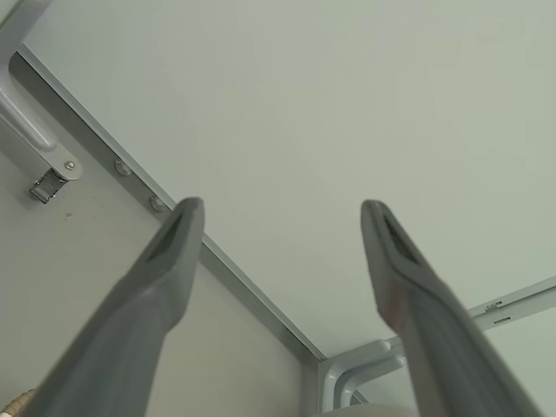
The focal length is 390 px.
Comparing the point at (476, 145) and the point at (235, 385), the more distant object is the point at (235, 385).
The point at (235, 385) and the point at (106, 106) are 58.2 centimetres apart.
For the point at (225, 406) versus the point at (66, 169), closer to the camera is the point at (66, 169).
Looking through the camera, the point at (106, 106) is about 65.5 centimetres away.
Weighing the point at (242, 200) against the point at (6, 333) for camera distance, the nearer is the point at (6, 333).
The distance separating the point at (6, 333) and the point at (66, 169) is roughly 24.2 centimetres.
